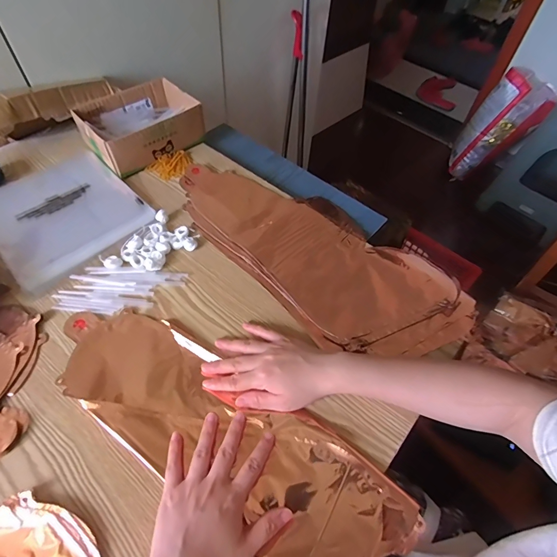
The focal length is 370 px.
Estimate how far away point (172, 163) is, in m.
0.62
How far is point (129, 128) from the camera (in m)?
0.61
